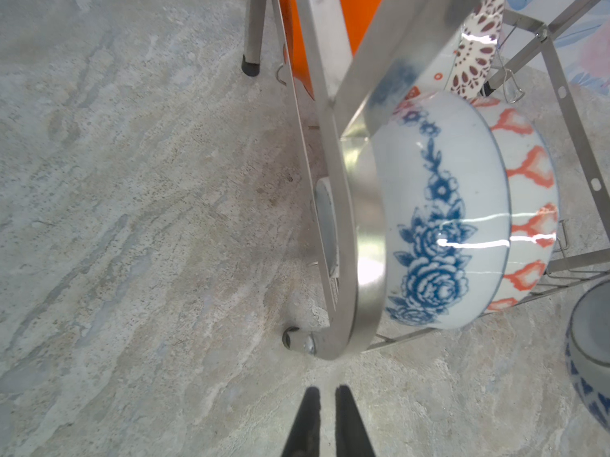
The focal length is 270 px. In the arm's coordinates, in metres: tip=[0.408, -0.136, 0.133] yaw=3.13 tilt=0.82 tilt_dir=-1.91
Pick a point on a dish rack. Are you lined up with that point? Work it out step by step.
Dish rack: pixel (362, 82)
Where the gripper would land, going straight down: (271, 365)
Error right in the picture ≈ -0.009 m (measured in the arm's xy plane; from this camera angle, the point appears right of the landing spot)
Error up in the picture ≈ 0.076 m
Picture right, in the arm's axes = (cos(yaw), sin(yaw)) = (cos(3.13), sin(3.13)) = (-1.000, 0.012)
Picture up, in the arm's axes = (-sin(yaw), cos(yaw)) = (-0.012, -1.000)
Move = error right * picture right + error up * picture up = -0.009 * (-1.000, 0.012) + 0.076 * (-0.012, -1.000) = (0.008, -0.076) m
New position = tip + move = (0.408, -0.136) + (0.008, -0.076) = (0.416, -0.212) m
Distance to move = sqrt(0.008^2 + (-0.076)^2) = 0.076 m
Lined up (within 0.02 m)? 0.076 >= 0.02, so no
